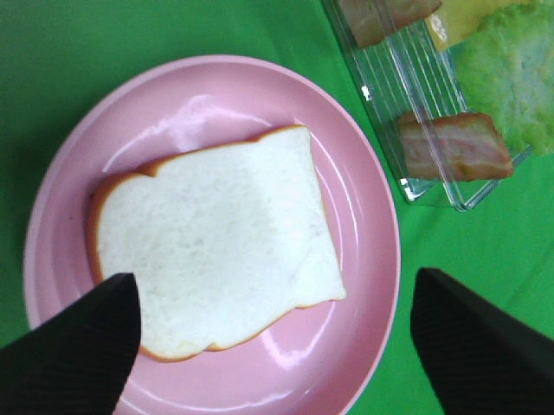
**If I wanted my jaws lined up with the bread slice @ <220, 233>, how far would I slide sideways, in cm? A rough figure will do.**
Left: 3 centimeters.

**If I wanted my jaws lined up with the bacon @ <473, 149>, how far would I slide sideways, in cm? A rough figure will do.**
Right: 12 centimeters.

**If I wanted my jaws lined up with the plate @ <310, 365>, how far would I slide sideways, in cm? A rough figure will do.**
Right: 2 centimeters.

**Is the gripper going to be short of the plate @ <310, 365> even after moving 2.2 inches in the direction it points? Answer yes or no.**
Yes.

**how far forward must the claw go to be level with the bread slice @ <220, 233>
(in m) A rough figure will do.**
0.10 meters.

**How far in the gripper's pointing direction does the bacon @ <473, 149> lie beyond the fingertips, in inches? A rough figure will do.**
6 inches.

